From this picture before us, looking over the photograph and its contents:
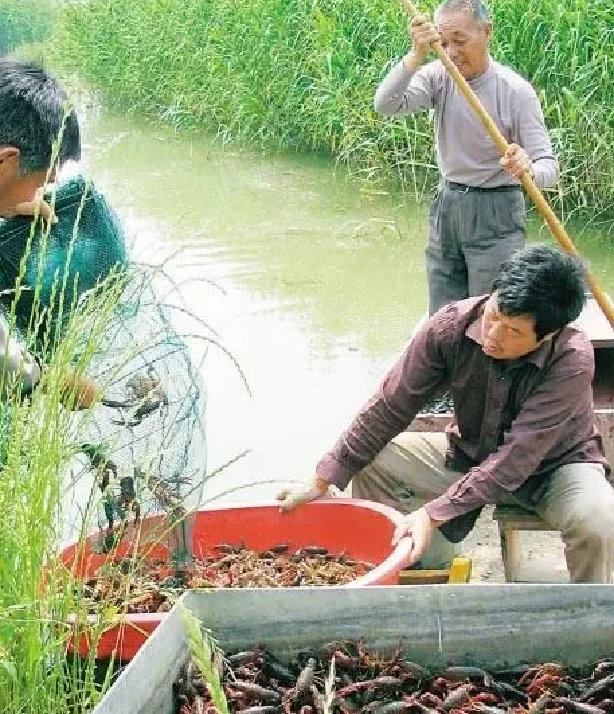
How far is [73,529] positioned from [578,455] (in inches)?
69.1

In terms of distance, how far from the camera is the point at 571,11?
876cm

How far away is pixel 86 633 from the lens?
2577 millimetres

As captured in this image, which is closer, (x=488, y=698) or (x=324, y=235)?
(x=488, y=698)

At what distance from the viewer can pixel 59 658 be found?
97.4 inches

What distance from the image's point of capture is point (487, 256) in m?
5.44

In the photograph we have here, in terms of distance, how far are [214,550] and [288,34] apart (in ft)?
29.5

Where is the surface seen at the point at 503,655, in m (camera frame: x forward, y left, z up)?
(2.82, -0.45, -0.68)

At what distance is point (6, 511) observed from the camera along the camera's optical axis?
2279mm

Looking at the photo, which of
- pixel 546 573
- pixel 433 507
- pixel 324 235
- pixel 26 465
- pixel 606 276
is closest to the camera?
pixel 26 465

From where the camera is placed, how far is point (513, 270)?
12.0ft

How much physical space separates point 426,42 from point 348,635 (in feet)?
10.4

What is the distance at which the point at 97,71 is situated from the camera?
55.9ft

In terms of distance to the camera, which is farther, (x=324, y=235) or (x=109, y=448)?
(x=324, y=235)

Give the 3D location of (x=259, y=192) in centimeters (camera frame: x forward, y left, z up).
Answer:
(1203, 46, 160)

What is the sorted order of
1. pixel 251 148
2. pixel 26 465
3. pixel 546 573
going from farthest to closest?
pixel 251 148 → pixel 546 573 → pixel 26 465

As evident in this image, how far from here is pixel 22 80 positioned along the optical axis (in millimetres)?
2979

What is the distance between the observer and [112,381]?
2776 mm

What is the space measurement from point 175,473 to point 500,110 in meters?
2.66

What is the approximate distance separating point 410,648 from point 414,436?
1512mm

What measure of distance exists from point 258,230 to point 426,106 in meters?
5.19

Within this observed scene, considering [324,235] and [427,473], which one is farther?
[324,235]

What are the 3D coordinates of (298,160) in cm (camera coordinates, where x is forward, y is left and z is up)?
(1287, 8, 205)
